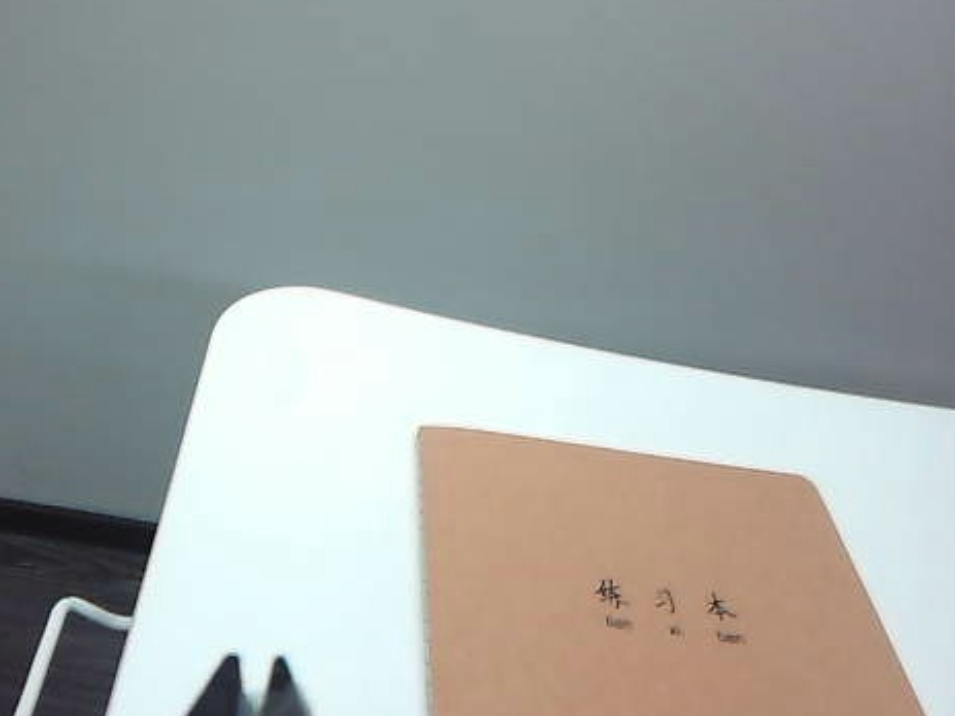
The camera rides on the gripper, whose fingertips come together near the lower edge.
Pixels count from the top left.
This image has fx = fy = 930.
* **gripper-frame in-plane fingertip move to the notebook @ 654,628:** 0.122 meters right, then 0.187 meters down
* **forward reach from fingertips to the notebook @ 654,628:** 0.183 meters
